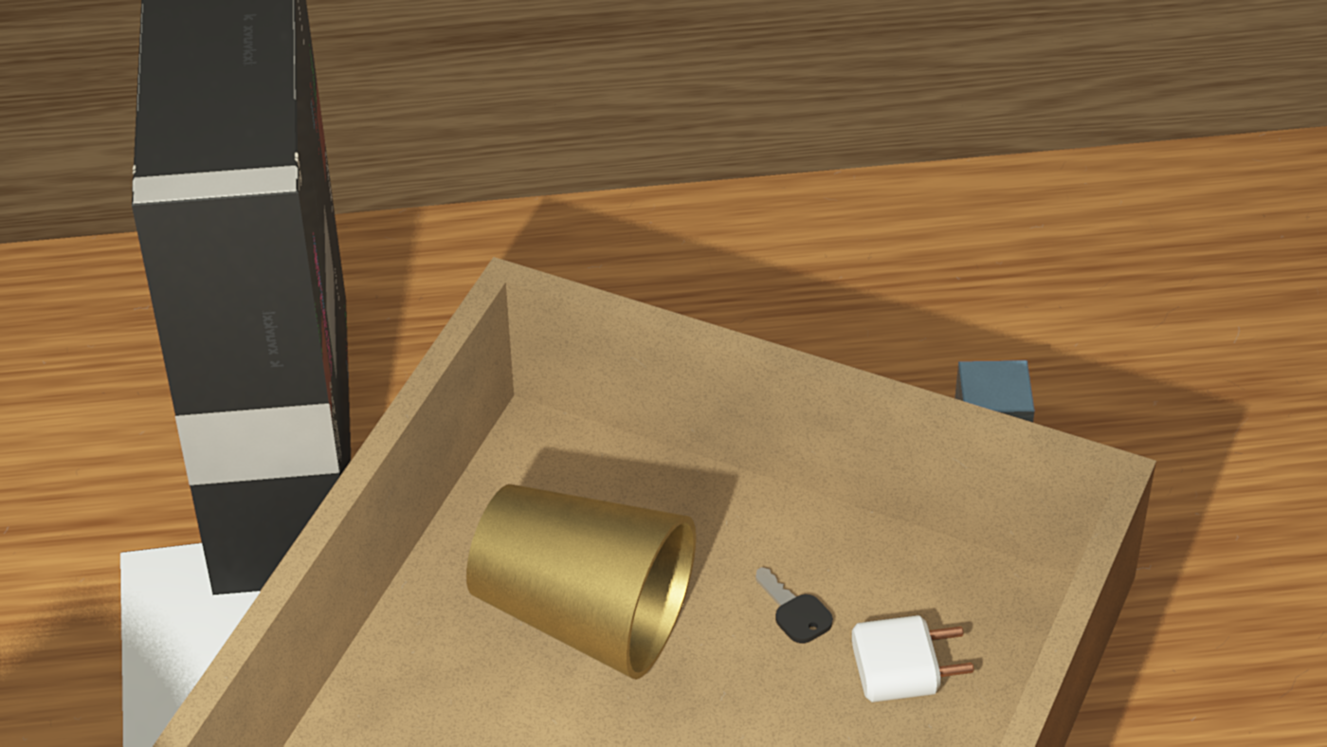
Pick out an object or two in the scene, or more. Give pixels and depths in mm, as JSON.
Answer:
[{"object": "key", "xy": [796, 610], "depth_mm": 1137}, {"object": "plug", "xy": [901, 658], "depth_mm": 1103}]

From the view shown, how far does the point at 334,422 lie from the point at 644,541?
13.5 cm

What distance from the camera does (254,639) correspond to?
1.042 meters

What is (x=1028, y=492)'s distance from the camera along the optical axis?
1128 mm

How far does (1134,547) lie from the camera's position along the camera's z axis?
111.8cm

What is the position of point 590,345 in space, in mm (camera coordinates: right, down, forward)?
(-32, -12, 1182)

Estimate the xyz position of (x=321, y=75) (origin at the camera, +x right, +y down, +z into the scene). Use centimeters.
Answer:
(-34.0, -29.7, 270.3)

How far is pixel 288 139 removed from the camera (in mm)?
1010

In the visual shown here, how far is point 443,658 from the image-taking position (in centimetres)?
112.6

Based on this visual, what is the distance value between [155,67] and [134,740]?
0.897ft

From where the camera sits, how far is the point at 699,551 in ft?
3.819

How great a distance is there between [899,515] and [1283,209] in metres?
0.280

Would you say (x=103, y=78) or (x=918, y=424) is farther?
(x=103, y=78)

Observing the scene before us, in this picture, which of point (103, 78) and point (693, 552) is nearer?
point (693, 552)

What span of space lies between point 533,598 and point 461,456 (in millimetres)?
117

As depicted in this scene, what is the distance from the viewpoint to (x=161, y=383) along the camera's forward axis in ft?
4.067

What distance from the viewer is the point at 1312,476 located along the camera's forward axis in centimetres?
119.4

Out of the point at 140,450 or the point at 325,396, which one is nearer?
the point at 325,396
